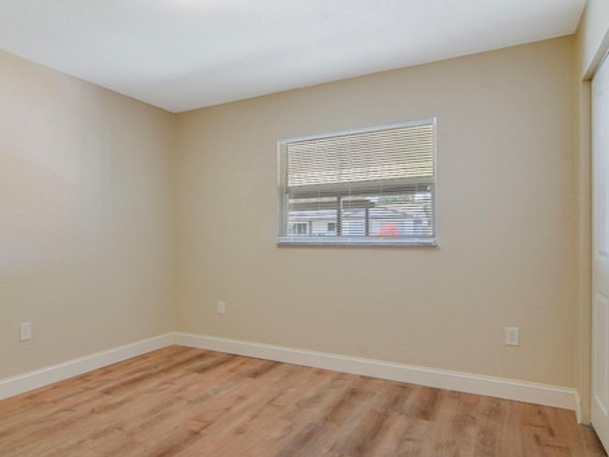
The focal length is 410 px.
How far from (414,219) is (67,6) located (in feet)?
8.81

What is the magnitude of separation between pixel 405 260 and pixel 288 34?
1.81 m

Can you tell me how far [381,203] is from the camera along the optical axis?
3.36 metres

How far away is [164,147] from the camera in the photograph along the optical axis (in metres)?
4.06

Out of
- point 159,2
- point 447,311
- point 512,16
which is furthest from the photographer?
point 447,311

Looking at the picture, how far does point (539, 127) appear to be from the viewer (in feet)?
9.55

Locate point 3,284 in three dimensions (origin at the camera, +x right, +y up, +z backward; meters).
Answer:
(-2.09, -0.39, -2.56)

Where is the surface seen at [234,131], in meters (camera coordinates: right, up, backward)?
(-0.69, 0.94, -3.91)

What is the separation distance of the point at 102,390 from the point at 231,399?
3.17ft

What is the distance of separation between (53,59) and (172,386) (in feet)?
8.40

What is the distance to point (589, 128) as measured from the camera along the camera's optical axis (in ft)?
8.35

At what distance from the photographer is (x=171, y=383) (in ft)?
9.64

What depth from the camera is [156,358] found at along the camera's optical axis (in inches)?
141

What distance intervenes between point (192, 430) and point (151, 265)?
2012 millimetres

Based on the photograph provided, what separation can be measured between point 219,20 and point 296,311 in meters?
2.33

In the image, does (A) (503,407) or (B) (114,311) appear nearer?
(A) (503,407)

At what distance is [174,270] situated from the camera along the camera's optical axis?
4137 mm

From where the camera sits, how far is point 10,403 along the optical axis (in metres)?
2.46

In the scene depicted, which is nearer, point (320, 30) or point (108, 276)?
point (320, 30)

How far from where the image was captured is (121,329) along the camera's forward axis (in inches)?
137

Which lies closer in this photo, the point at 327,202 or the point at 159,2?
the point at 159,2

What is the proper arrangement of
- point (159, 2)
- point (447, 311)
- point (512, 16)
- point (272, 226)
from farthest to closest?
1. point (272, 226)
2. point (447, 311)
3. point (512, 16)
4. point (159, 2)

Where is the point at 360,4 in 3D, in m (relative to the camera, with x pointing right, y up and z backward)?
(0.30, 1.25, -2.36)
